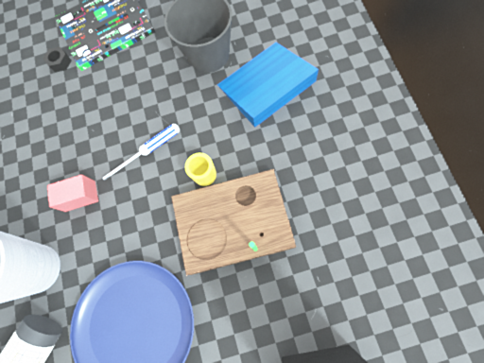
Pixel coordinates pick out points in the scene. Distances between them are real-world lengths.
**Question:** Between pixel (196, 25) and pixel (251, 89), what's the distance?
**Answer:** 13 cm

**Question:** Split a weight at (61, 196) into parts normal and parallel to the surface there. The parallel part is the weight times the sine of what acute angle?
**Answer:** 1 deg

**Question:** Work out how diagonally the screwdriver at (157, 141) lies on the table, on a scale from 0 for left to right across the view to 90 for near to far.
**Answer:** 36 deg

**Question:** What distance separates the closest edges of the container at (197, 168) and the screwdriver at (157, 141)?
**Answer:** 6 cm

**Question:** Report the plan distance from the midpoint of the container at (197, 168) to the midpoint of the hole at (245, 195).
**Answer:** 7 cm

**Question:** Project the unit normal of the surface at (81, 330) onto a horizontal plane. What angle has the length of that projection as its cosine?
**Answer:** 64 deg

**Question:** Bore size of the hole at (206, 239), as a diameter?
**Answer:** 5 cm

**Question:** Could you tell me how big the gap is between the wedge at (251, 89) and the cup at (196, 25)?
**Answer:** 2 cm

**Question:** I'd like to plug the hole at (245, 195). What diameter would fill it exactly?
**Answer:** 3 cm

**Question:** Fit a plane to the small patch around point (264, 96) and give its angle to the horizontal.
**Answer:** 18 deg

